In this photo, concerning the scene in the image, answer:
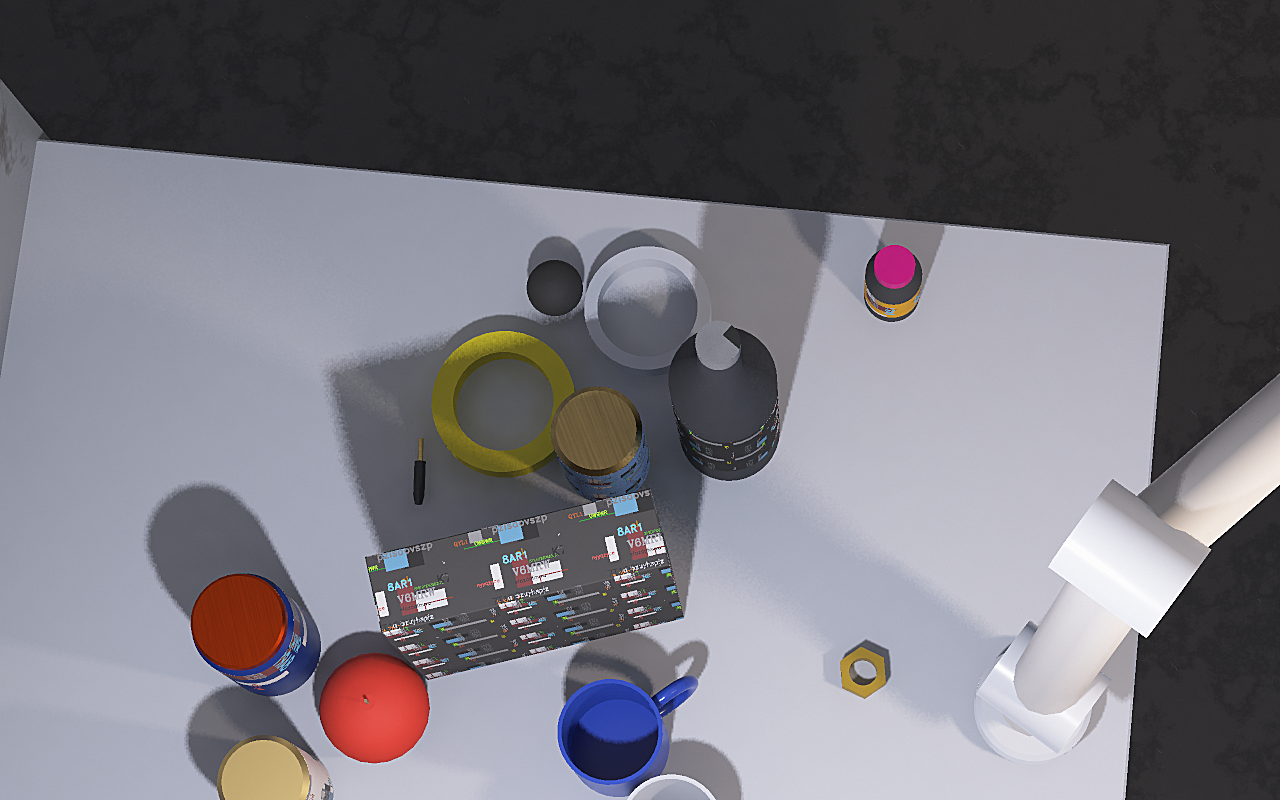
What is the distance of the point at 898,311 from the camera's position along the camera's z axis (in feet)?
7.73

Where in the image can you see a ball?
(554,288)

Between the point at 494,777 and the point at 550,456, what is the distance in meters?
0.24

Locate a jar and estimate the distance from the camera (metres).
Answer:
(255, 634), 2.211 metres

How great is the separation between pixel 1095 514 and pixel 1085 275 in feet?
2.00

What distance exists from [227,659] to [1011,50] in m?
1.26

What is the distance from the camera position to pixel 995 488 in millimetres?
2359

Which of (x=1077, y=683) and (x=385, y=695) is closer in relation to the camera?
(x=1077, y=683)

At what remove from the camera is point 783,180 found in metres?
3.13

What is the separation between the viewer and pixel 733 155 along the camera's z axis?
10.301 feet

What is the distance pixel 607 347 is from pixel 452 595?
0.34 metres

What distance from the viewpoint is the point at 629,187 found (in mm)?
3139

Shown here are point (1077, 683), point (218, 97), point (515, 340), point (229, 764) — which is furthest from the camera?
point (218, 97)

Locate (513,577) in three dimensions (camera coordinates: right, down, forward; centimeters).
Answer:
(-8.4, 11.8, 210.1)

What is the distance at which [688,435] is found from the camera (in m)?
2.25

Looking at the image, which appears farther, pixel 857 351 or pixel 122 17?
pixel 122 17

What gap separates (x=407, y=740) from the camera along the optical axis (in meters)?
2.29

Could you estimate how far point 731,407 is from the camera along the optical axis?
7.103ft

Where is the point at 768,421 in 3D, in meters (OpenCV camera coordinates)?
(0.091, 0.015, 2.232)
